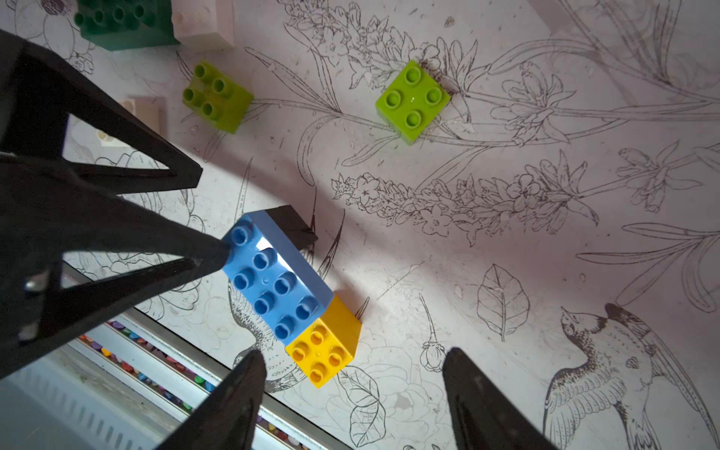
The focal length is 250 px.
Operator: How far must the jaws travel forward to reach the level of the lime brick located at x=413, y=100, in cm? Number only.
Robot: 9.9
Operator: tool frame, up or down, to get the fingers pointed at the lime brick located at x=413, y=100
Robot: up
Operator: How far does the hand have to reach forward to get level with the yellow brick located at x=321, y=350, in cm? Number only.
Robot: 4.2
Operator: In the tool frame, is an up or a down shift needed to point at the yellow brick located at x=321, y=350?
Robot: down
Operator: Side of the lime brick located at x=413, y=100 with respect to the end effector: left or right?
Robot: right
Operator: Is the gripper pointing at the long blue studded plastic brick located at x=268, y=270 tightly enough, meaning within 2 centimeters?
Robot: No
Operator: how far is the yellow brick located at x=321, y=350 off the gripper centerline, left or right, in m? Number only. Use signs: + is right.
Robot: -0.021
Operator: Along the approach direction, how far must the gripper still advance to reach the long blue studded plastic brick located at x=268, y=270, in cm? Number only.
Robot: 4.5
